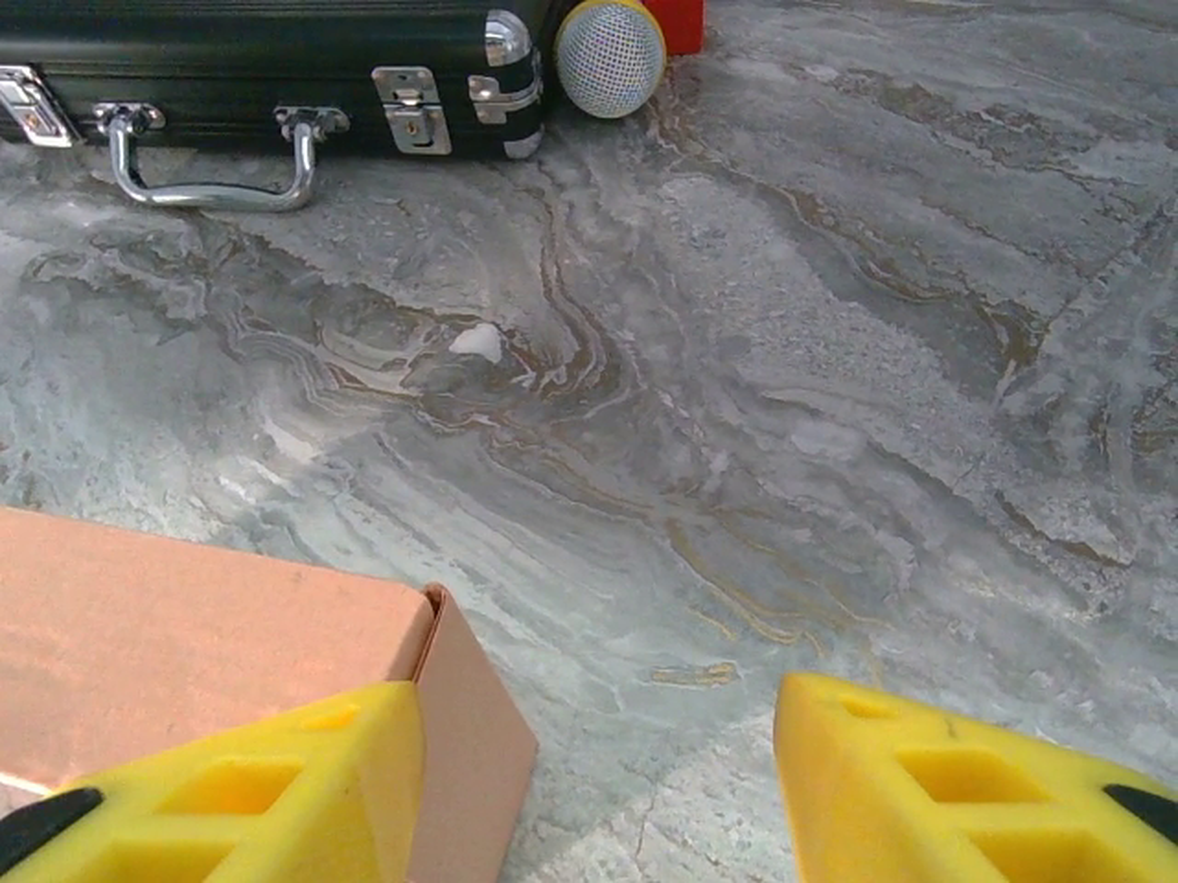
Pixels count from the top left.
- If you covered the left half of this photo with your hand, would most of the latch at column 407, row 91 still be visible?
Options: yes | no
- no
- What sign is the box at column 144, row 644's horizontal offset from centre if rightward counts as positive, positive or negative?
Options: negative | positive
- negative
